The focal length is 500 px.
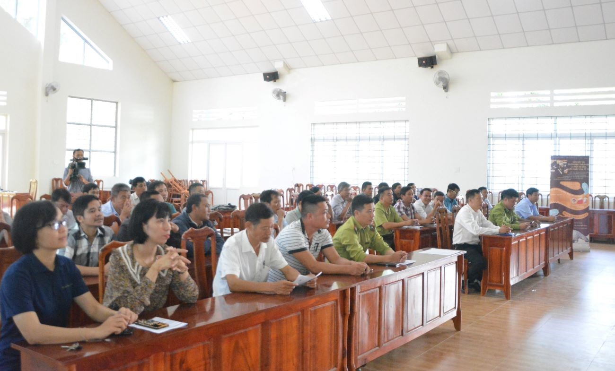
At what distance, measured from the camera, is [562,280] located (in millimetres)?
6164

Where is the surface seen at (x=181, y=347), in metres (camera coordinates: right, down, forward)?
(-0.46, 0.59, 1.82)

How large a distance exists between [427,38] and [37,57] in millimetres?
8197

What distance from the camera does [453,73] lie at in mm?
10367

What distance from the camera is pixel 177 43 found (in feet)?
40.7

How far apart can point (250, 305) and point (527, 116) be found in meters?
9.04

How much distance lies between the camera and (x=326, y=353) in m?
2.57

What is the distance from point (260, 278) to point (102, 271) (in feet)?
2.72

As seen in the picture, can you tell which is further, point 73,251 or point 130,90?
point 130,90

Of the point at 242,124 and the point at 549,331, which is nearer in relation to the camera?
the point at 549,331

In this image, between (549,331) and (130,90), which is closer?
(549,331)

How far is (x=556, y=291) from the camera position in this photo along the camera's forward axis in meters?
5.54

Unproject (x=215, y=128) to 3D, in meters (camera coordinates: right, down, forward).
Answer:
(-2.50, -1.56, 13.59)

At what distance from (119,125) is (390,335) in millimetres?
11025

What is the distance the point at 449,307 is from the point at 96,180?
25.9 feet

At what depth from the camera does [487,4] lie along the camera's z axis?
888cm

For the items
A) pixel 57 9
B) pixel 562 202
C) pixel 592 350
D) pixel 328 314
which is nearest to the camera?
pixel 328 314

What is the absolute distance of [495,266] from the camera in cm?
529

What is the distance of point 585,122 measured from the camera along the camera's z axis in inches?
370

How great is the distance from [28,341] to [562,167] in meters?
8.94

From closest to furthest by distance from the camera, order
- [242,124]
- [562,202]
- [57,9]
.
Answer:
[562,202] → [57,9] → [242,124]

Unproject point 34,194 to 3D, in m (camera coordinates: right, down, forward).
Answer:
(-4.20, 0.13, 7.67)

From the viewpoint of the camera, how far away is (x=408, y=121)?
1091 centimetres
